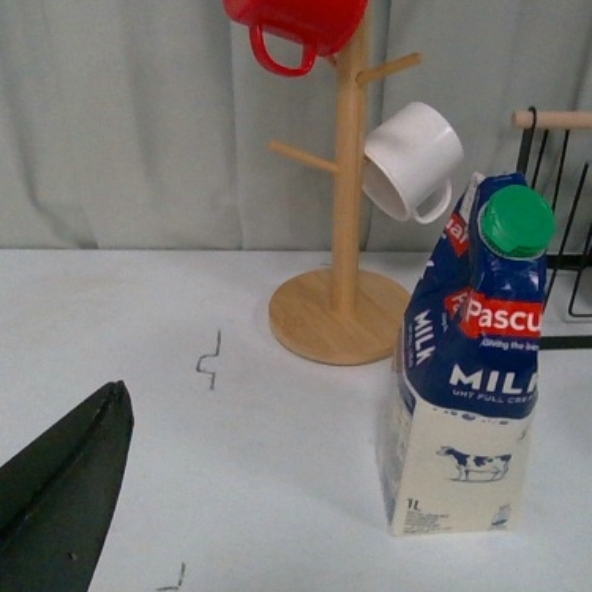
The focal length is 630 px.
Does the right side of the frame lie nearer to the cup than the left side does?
Yes.
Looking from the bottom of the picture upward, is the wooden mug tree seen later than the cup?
No.
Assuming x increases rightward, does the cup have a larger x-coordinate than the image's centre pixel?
Yes.
